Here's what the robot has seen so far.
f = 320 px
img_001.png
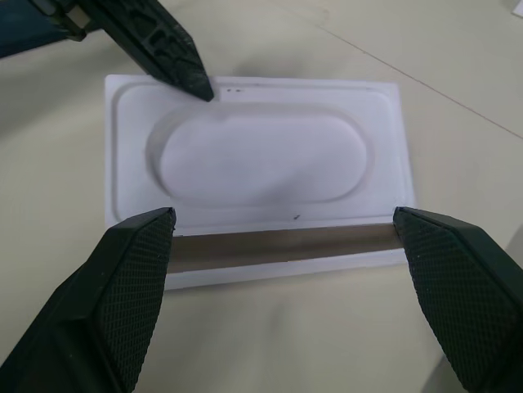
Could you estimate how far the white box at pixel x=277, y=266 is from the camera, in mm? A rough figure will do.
167 mm
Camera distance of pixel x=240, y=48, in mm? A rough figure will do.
291 mm
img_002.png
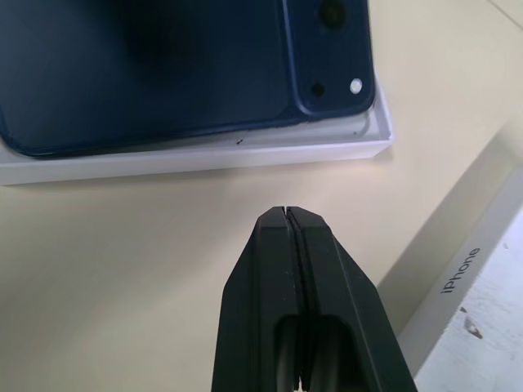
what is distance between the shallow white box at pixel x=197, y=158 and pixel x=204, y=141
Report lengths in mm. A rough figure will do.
11 mm
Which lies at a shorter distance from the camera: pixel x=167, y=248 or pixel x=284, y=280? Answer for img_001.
pixel x=167, y=248
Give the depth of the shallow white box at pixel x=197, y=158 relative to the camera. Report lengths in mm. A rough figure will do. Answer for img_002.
131 mm
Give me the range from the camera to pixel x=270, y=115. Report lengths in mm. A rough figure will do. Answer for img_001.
187 mm
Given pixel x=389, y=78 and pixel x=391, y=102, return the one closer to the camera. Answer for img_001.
pixel x=391, y=102
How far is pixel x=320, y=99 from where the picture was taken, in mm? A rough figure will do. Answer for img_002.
148 mm
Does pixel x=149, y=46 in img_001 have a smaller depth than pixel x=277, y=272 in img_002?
no
